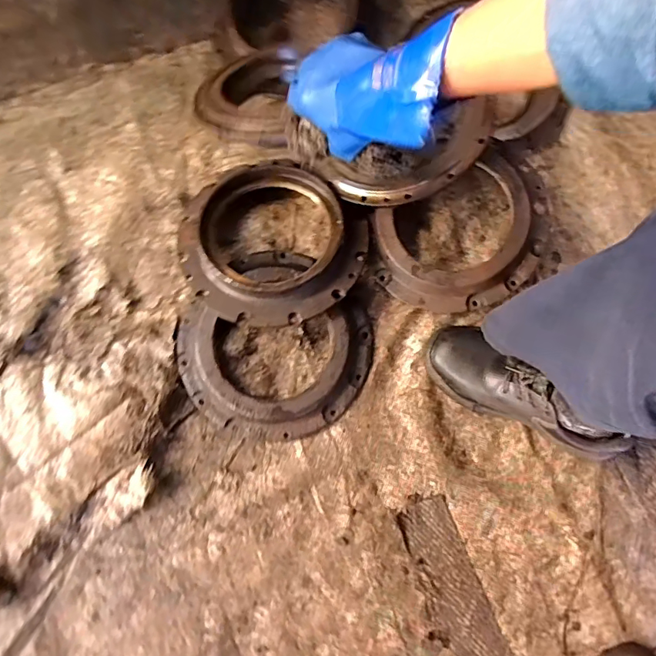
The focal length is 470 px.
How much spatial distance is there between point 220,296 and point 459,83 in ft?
1.19

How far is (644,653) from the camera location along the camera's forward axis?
0.53m

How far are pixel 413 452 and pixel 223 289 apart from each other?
0.32m

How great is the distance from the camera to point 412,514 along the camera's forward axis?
22.90 inches

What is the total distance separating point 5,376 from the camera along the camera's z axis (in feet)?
2.03

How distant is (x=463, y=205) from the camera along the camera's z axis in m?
0.65

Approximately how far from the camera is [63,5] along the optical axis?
27.71 inches

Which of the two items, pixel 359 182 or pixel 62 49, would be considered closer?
pixel 359 182

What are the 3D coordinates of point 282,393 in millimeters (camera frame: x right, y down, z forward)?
(-60, 86, 616)

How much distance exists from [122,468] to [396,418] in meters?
0.35

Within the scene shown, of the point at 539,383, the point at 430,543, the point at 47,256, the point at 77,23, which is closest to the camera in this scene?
the point at 539,383

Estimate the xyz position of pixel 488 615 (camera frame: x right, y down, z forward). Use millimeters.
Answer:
(190, 341, 559)

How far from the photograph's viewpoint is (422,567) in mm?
571

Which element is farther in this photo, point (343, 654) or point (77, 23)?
point (77, 23)

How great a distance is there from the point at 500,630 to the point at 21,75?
3.243 ft

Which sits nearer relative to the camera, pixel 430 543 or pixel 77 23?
pixel 430 543

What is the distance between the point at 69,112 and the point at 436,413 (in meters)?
0.66

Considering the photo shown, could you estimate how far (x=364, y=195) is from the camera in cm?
60.4

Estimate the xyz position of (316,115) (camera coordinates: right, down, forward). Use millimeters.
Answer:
(-12, -208, 460)

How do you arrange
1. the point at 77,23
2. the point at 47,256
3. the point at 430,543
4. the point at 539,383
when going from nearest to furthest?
the point at 539,383, the point at 430,543, the point at 47,256, the point at 77,23

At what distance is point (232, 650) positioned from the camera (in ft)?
1.81

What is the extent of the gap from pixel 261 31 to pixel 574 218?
528 millimetres

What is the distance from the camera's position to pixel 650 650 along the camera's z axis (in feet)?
1.77
